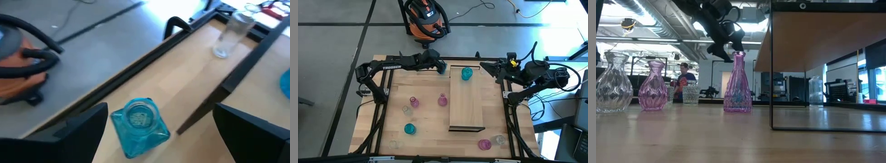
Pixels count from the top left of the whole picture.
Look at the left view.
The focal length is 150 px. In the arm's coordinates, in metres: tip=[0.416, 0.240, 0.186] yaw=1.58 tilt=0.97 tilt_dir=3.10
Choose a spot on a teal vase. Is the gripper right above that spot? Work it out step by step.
Teal vase: pixel (139, 126)
Where the gripper would land: (149, 141)
Gap right in the picture ~ -0.013 m
Gap up in the picture ~ 0.012 m
Picture right, in the arm's axes = (cos(yaw), sin(yaw)) = (cos(1.58), sin(1.58)) = (-0.009, 1.000)
Picture up, in the arm's axes = (-sin(yaw), cos(yaw)) = (-1.000, -0.009)
Move = gap right * picture right + gap up * picture up = -0.013 * (-0.009, 1.000) + 0.012 * (-1.000, -0.009) = (-0.012, -0.013) m
Target = tip + move = (0.416, 0.240) + (-0.012, -0.013) = (0.404, 0.227) m
Distance to move = sqrt((-0.012)**2 + (-0.013)**2) = 0.018 m
Lined up (within 0.02 m)? 0.018 < 0.02, so yes
